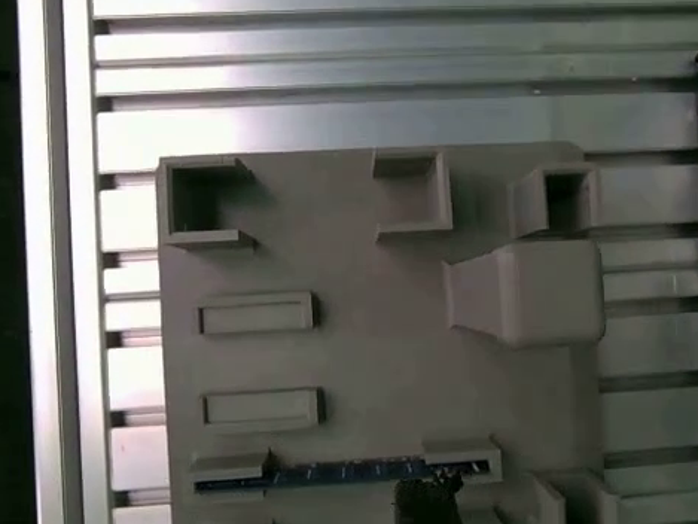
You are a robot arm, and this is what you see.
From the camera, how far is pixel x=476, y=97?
31 cm.

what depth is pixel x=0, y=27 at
114 cm.

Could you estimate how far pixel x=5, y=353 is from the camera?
110 cm.

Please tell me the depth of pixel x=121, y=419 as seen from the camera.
30 cm.

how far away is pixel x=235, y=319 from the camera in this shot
28 cm.

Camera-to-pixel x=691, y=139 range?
30 cm.

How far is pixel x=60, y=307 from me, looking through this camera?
30 cm.

